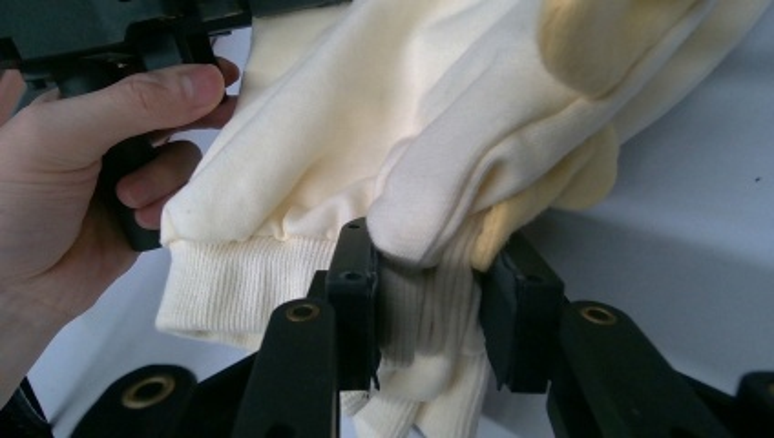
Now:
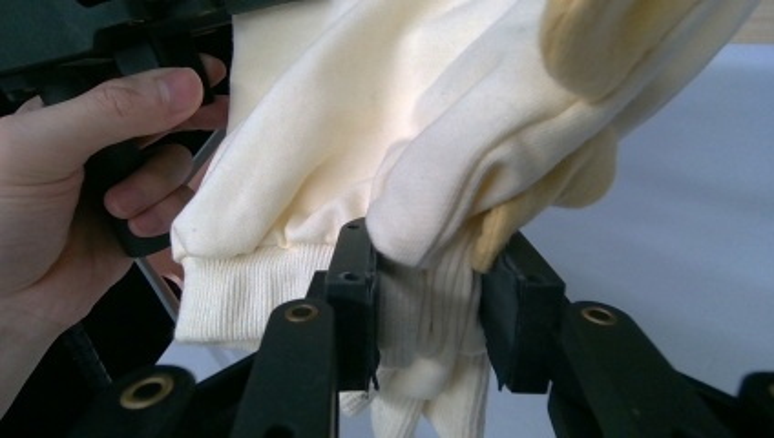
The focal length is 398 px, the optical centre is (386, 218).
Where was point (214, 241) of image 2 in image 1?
moved
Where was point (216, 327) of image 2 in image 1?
moved
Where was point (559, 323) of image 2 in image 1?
on the gripper
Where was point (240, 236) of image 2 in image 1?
moved
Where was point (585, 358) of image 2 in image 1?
on the gripper
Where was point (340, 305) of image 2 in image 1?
on the gripper
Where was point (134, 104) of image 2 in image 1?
moved
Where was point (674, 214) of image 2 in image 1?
out of view
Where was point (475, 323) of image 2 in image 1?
moved
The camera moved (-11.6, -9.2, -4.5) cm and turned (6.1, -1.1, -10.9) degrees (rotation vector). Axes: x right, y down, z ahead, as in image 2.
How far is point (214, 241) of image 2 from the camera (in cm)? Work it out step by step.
In image 1: it moved, so can't triangulate
Depth: about 10.9 cm
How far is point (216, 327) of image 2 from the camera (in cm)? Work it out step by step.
In image 1: it moved, so can't triangulate
Depth: about 10.6 cm
